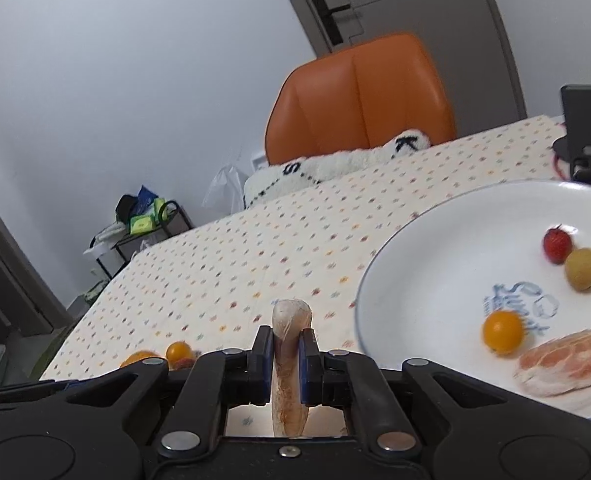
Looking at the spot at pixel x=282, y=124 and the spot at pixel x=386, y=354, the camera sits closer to the spot at pixel x=386, y=354.
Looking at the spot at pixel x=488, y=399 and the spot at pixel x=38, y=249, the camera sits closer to the spot at pixel x=488, y=399.
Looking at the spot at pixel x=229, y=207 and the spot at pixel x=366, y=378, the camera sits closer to the spot at pixel x=366, y=378.
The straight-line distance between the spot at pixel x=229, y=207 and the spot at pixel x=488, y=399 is 1665 mm.
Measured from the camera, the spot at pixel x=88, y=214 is 2116 mm away.
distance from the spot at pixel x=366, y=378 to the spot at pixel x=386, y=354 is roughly 111 mm
